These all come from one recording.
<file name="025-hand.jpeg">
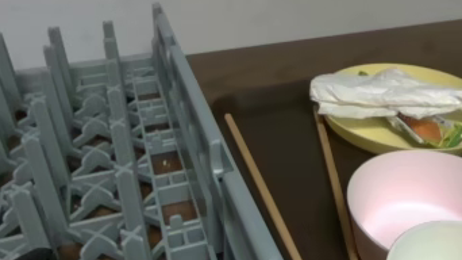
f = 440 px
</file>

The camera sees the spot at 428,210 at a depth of 32.4 centimetres.
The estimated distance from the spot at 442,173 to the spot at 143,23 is 42.3 centimetres.
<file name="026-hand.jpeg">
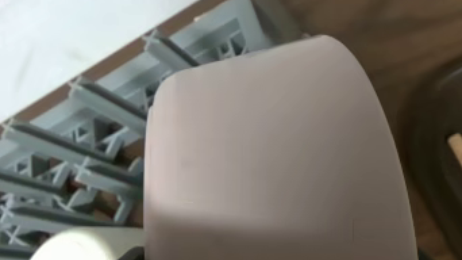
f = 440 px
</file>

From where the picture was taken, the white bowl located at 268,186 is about 8.2 centimetres away.
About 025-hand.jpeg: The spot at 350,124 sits 42.9 centimetres from the camera.
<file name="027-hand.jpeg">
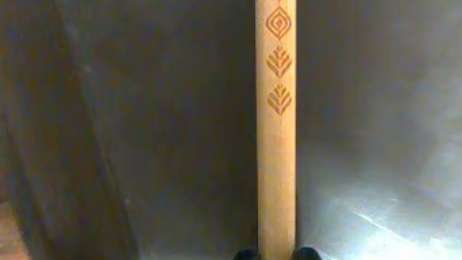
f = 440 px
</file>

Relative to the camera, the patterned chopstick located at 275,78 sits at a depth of 8.8 centimetres.
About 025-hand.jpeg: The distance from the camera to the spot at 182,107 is 36.3 centimetres.
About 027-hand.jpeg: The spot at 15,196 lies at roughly 9.8 centimetres from the camera.
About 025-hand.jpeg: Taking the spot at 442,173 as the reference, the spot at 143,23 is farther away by 27.0 centimetres.
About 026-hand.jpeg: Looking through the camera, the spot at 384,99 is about 25.8 centimetres away.
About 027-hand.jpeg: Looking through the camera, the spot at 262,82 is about 8.9 centimetres away.
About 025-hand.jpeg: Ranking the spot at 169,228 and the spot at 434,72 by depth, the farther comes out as the spot at 434,72.
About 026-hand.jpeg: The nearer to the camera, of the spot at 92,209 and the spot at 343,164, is the spot at 343,164.
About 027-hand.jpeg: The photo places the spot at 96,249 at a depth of 10.0 centimetres.
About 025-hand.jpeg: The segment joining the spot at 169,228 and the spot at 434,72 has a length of 37.0 centimetres.
